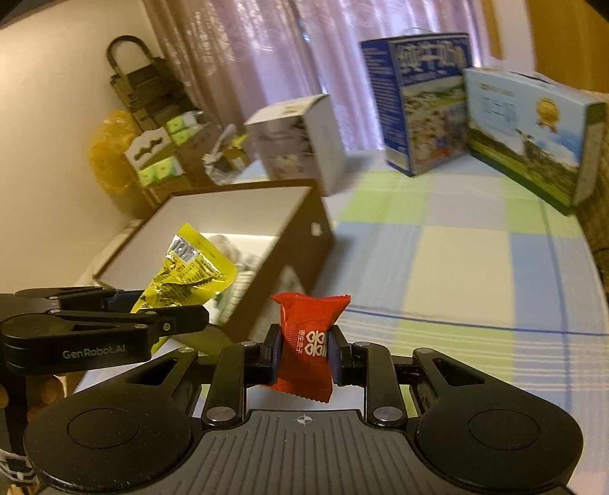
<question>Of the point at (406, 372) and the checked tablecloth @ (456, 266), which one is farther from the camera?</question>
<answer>the checked tablecloth @ (456, 266)</answer>
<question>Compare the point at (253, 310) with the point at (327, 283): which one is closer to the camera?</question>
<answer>the point at (253, 310)</answer>
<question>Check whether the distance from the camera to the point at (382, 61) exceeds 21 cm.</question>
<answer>yes</answer>
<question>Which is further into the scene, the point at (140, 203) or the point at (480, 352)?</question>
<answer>the point at (140, 203)</answer>
